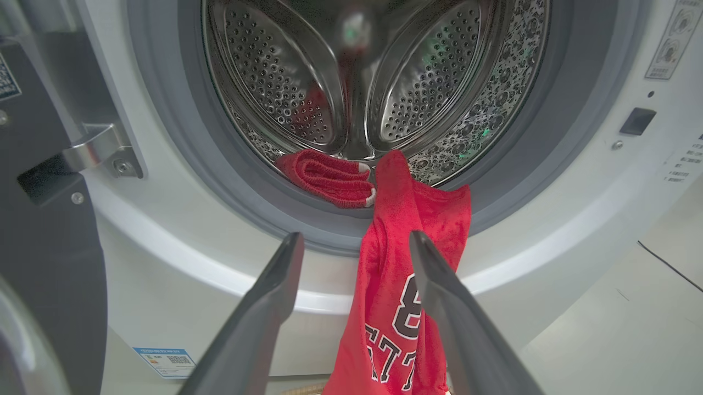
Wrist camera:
Work out how far the spot at (253,205) is from the camera's viewpoint. Tell me briefly. Answer: Close to 18.8 centimeters.
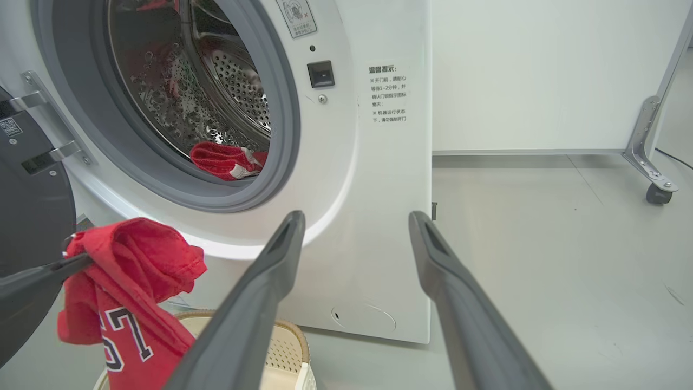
Work out how far the spot at (449,182) is from the camera's viewpoint. Tell me briefly. Answer: Close to 79.3 centimeters.
